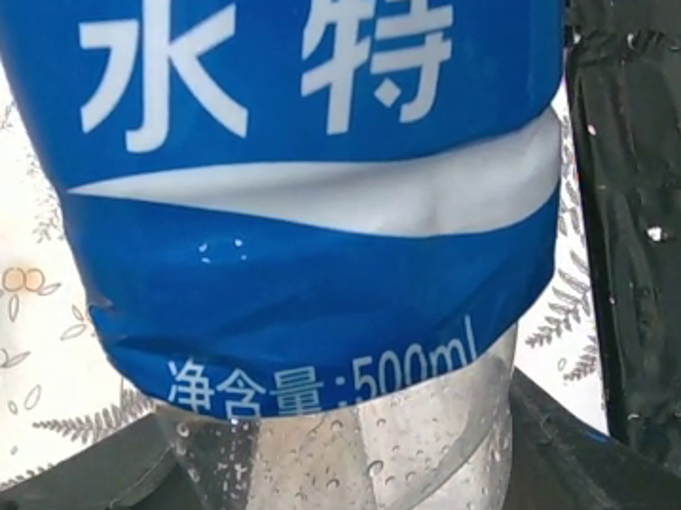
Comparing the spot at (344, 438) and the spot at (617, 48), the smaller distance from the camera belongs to the spot at (344, 438).
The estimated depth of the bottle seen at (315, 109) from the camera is 2.4 inches.
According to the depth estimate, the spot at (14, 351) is 11.5 inches from the camera.
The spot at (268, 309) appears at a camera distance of 2.5 inches.
